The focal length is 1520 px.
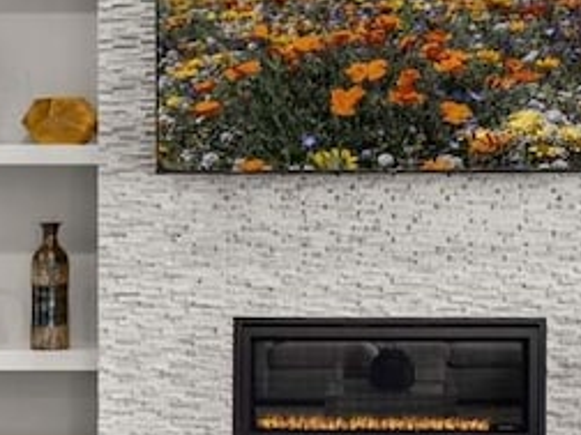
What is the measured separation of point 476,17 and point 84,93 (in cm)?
152

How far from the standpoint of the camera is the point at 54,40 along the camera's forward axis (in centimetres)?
560

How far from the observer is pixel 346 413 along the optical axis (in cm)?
512

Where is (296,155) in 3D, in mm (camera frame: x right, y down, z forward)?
(19, -204, 4973)

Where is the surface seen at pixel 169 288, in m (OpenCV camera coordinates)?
(-0.40, 0.24, 5.11)

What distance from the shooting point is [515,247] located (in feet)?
16.4

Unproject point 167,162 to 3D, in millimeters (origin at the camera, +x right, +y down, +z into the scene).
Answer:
(-404, -182, 5035)

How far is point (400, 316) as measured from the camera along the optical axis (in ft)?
16.5

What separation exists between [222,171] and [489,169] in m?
0.88

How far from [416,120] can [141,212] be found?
97 cm

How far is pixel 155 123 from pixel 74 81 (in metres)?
0.64

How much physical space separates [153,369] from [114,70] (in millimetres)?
1007

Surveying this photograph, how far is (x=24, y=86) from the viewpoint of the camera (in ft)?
18.4

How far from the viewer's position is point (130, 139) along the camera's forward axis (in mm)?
5113

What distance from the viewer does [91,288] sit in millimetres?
5587

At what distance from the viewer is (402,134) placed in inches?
194

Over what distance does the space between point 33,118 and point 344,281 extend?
128cm

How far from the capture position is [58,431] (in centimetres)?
564
